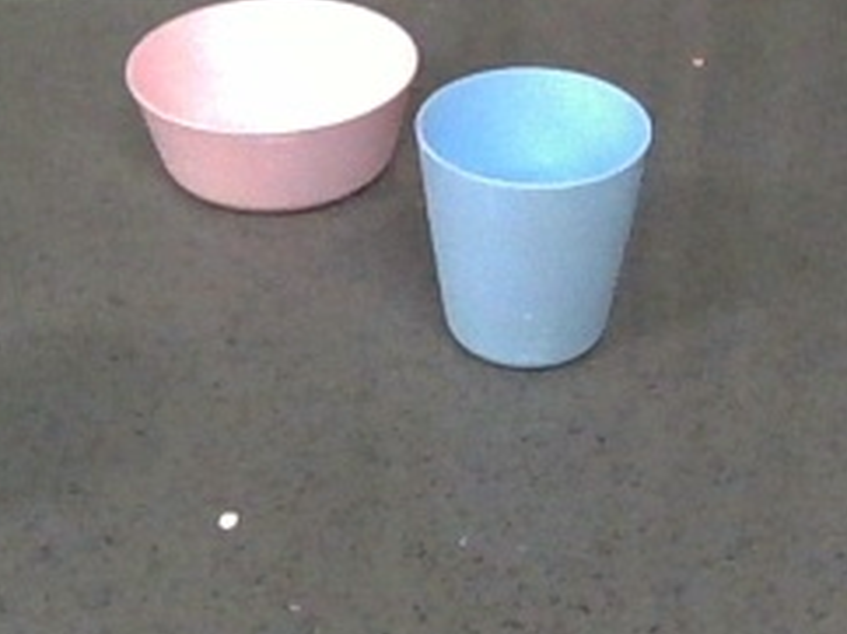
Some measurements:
Measured across, the blue cup at (533, 152) comes to 2.6 inches.
Measured end to end, the blue cup at (533, 152) is approximately 4.1 inches.
Of the two, the pink bowl at (267, 99) and the blue cup at (533, 152), the farther is the pink bowl.
The straight-line distance between the pink bowl at (267, 99) and the blue cup at (533, 152) is 6.9 inches.
